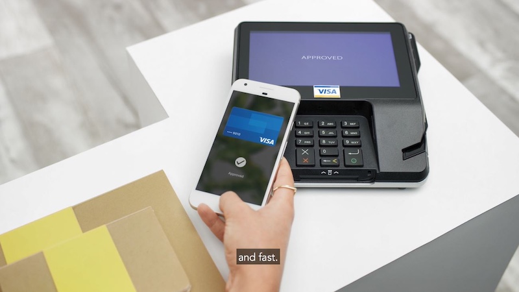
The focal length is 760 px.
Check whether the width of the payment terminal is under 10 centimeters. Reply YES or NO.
NO

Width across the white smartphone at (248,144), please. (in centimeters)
approx. 6.7 centimeters

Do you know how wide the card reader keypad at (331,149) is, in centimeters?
approx. 8.7 centimeters

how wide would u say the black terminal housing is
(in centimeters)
approx. 18.5 centimeters

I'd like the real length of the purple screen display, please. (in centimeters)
approx. 15.5 centimeters

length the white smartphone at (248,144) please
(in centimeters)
approx. 13.6 centimeters

